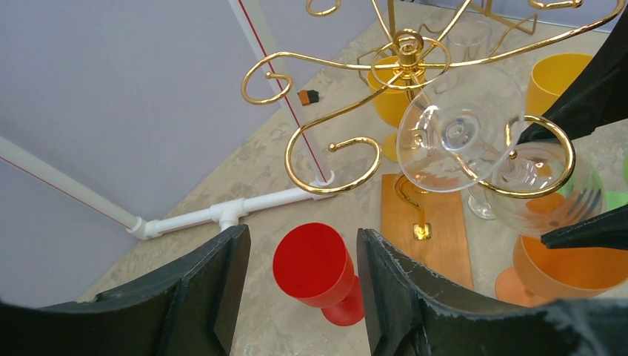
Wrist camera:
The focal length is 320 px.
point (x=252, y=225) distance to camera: 58 centimeters.
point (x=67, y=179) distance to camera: 48 centimeters.
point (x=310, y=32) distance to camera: 71 centimeters.
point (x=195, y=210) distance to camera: 64 centimeters.
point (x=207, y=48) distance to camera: 57 centimeters.
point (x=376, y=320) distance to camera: 10 centimeters.
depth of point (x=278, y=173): 63 centimeters.
